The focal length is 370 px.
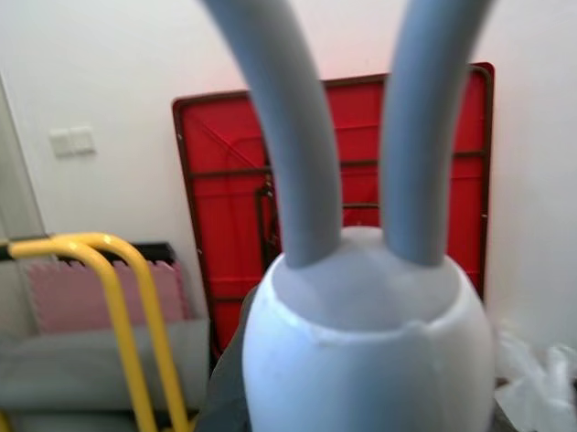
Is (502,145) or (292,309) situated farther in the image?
(502,145)

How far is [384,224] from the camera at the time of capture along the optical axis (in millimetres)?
63

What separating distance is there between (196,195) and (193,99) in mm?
286

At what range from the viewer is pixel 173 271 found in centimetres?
120.9

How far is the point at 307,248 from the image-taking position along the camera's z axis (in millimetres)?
61

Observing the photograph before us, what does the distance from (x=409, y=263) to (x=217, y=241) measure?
1.136 metres

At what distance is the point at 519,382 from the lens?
40.25 inches

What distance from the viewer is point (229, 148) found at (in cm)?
107.1

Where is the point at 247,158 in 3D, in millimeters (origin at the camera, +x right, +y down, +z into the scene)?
(-118, -167, 1073)

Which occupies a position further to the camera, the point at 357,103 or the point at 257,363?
the point at 357,103

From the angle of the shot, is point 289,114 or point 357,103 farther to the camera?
point 357,103

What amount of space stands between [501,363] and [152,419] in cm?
102.5

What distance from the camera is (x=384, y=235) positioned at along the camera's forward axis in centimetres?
6.3

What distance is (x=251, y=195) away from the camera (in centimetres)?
110.9

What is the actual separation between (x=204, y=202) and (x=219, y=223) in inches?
3.16

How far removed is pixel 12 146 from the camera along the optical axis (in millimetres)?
1239

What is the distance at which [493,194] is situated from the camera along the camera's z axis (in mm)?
1027

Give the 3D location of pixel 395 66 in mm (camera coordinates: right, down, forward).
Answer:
(16, -22, 54)

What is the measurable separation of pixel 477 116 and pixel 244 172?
25.48 inches

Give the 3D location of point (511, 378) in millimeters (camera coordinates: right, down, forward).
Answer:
(649, 474, 1072)

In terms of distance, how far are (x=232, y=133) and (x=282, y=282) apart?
1.040 meters
